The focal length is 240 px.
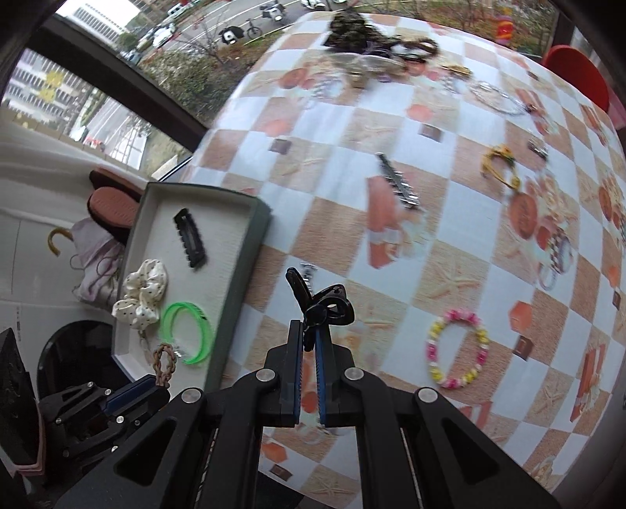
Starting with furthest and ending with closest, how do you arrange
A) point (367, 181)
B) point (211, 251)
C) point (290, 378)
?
point (211, 251), point (367, 181), point (290, 378)

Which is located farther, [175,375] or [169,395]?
[175,375]

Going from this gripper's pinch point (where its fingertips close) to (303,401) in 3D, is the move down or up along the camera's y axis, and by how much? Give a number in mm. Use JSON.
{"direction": "down", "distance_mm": 101}

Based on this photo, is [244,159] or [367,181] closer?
[367,181]

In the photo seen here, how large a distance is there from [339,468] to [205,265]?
0.925ft

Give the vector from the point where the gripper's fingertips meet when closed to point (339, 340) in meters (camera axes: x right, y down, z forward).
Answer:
(0.030, 0.032, 0.089)

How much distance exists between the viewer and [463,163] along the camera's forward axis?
199mm

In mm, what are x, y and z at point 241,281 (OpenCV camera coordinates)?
(-66, 15, 237)

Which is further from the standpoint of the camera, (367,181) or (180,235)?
(180,235)

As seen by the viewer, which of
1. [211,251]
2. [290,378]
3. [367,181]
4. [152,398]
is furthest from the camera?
[211,251]

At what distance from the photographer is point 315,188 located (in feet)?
0.805

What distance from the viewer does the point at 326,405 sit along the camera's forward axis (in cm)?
6.7

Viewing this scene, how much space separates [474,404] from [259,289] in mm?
257

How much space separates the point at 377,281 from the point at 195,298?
0.681 ft

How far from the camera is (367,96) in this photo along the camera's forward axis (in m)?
0.242

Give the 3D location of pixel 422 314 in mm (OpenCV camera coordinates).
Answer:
(105, 43, 198)

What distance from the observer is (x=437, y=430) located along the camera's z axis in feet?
0.159

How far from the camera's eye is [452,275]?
7.60 inches

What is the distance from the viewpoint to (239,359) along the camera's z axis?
0.247m

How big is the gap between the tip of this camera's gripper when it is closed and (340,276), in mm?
105

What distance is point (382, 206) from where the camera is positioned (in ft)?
0.729

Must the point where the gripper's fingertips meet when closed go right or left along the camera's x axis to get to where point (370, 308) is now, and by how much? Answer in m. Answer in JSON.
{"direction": "right", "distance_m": 0.057}

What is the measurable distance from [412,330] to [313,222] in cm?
14.3

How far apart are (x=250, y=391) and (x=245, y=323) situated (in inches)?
7.46

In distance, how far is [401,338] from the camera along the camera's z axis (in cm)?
20.1

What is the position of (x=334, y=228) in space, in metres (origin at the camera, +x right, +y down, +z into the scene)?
(0.027, -0.038, 0.234)

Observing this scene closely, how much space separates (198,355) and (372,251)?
21.9 cm
